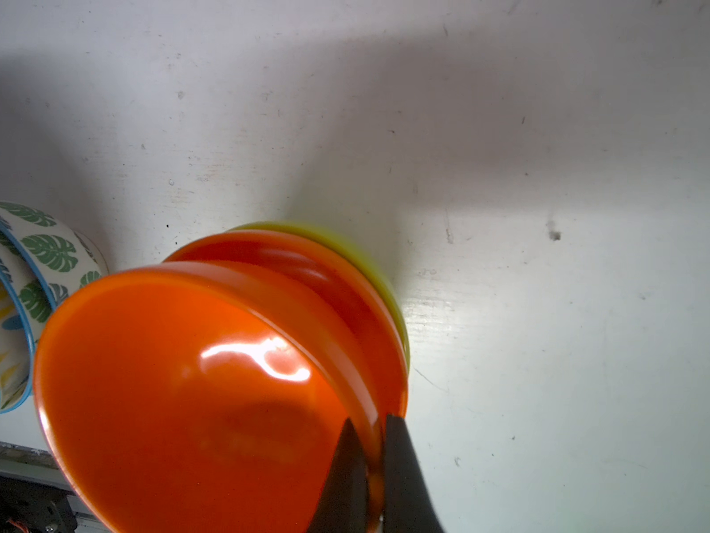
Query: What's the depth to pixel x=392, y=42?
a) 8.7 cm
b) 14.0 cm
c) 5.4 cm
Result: b
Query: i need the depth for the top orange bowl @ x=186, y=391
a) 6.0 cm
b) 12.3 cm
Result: b
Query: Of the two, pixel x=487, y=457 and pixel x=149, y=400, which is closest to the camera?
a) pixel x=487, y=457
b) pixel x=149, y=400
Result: b
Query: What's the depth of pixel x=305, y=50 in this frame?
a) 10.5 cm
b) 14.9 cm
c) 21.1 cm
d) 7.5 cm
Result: b
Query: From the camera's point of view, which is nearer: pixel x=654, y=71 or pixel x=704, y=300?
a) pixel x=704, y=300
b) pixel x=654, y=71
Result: b
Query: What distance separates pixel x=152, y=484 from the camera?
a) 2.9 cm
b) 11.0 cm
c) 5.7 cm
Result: b
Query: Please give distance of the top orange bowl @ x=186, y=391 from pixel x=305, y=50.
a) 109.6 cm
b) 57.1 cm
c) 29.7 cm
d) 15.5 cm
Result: d
